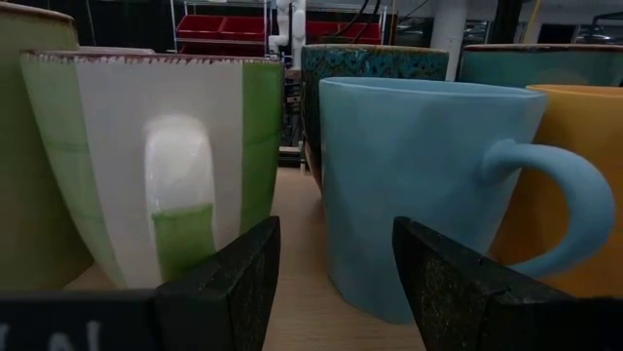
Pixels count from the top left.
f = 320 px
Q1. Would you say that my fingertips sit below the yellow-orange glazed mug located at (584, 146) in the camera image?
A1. yes

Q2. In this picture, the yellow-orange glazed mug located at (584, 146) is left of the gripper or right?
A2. right

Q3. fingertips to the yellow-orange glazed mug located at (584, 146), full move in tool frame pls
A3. right by 9.6 cm, up by 2.6 cm, forward by 2.3 cm

